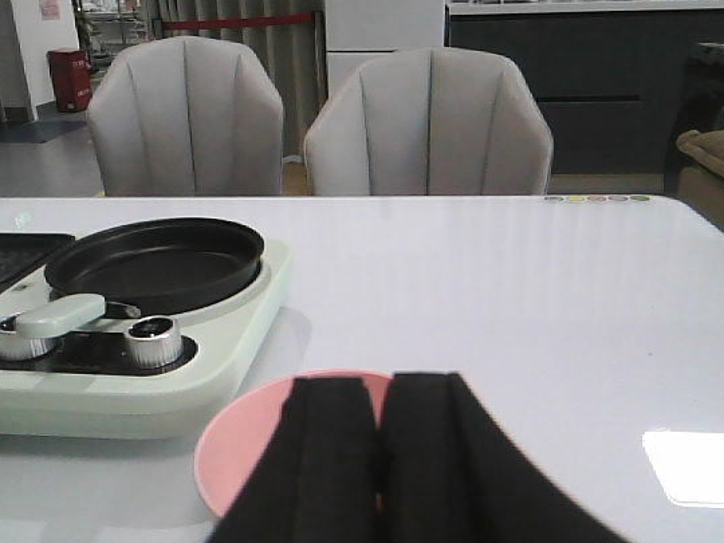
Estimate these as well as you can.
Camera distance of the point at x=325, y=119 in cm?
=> 128.4 centimeters
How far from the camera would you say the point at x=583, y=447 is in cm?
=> 41.7 centimeters
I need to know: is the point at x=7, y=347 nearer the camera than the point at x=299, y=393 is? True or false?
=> false
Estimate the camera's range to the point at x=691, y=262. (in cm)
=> 67.6 centimeters
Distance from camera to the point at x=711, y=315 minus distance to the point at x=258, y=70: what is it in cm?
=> -115.1 centimeters
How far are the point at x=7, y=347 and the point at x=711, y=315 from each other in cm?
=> 54.1 centimeters
